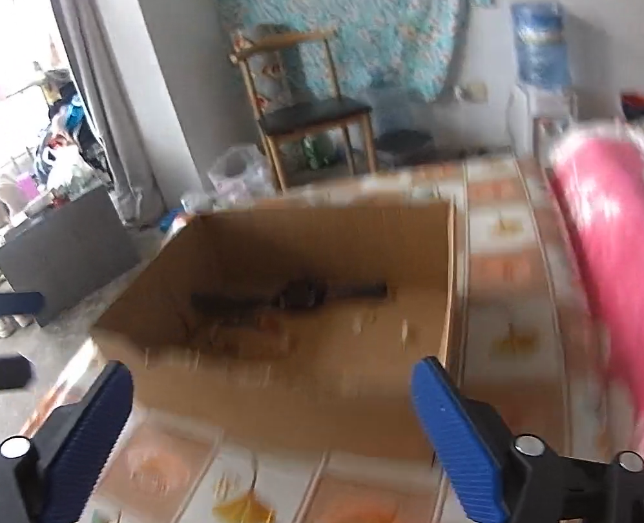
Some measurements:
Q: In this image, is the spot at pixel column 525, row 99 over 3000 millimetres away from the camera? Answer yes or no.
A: No
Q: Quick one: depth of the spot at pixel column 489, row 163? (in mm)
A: About 632 millimetres
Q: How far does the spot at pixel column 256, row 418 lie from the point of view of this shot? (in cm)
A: About 27.9 centimetres
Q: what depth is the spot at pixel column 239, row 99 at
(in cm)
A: About 197.6 centimetres
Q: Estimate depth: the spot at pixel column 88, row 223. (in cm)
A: About 134.9 centimetres
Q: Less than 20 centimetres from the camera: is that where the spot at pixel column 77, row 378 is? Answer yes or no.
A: No
